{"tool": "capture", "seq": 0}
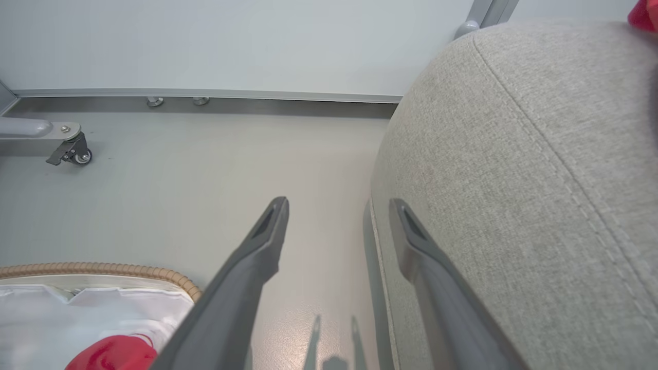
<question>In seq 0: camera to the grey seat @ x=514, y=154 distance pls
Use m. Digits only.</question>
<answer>0.136</answer>
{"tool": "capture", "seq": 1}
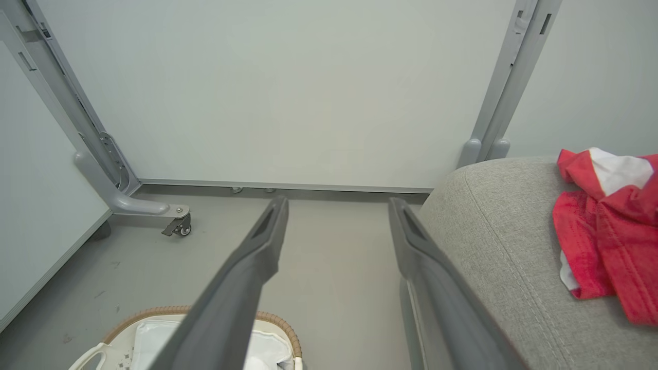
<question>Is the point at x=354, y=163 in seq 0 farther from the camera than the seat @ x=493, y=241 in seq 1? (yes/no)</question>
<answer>Yes</answer>
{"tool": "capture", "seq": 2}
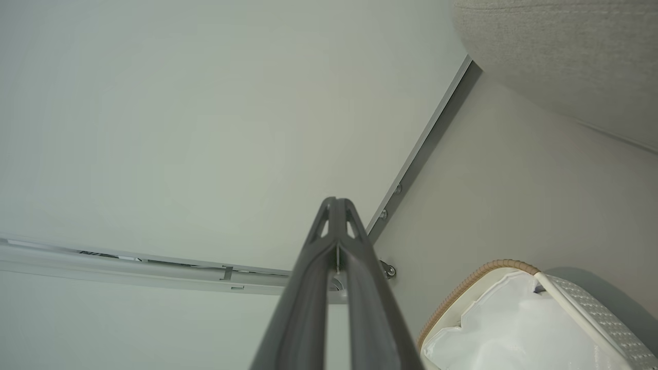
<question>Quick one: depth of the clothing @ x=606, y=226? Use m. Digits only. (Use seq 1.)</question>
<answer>0.188</answer>
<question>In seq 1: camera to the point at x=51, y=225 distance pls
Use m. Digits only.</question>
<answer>0.512</answer>
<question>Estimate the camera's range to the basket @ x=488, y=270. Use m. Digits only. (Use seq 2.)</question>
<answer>0.355</answer>
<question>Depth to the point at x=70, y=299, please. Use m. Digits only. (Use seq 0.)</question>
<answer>0.266</answer>
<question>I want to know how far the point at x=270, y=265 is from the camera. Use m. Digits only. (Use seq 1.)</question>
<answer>0.087</answer>
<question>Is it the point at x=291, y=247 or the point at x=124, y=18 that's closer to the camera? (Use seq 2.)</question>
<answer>point at x=124, y=18</answer>
